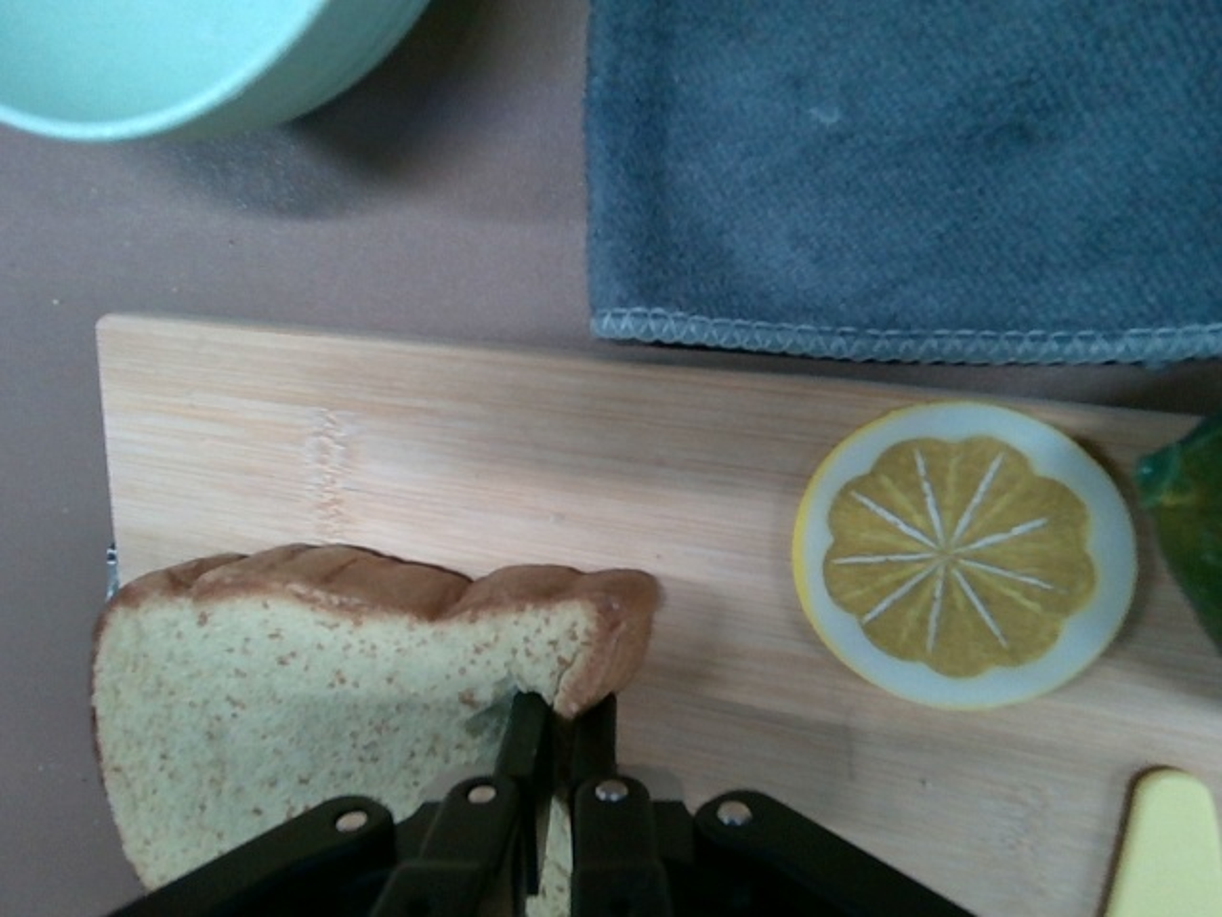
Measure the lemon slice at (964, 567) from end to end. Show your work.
True span ~ 5.8 cm
Edges: (964, 402), (964, 707)
Apparent span = 707 - 402 = 305 px
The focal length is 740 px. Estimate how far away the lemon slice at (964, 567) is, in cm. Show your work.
Distance = focal length * true span / apparent span = 740 * 5.8 / 305 = 14.1 cm
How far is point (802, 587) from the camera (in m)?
0.145
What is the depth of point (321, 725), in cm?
16.5
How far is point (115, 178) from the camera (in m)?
0.188
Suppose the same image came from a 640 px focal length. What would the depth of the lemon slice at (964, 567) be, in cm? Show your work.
Distance = focal length * true span / apparent span = 640 * 5.8 / 305 = 12.2 cm
